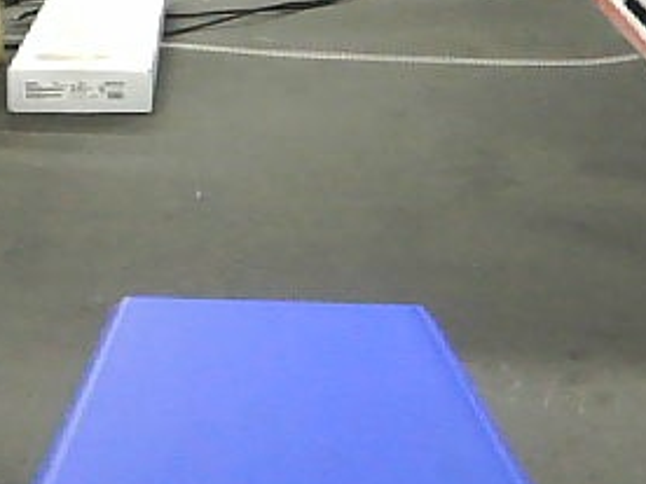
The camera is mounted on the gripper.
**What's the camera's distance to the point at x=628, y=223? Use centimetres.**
The point at x=628, y=223 sits about 92.7 centimetres away.

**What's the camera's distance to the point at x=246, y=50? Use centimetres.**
The point at x=246, y=50 sits about 140.2 centimetres away.

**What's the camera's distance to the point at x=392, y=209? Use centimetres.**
The point at x=392, y=209 sits about 93.8 centimetres away.

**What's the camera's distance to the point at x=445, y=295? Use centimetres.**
The point at x=445, y=295 sits about 79.7 centimetres away.

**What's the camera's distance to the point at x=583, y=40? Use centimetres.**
The point at x=583, y=40 sits about 148.7 centimetres away.

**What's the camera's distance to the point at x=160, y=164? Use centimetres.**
The point at x=160, y=164 sits about 101.8 centimetres away.

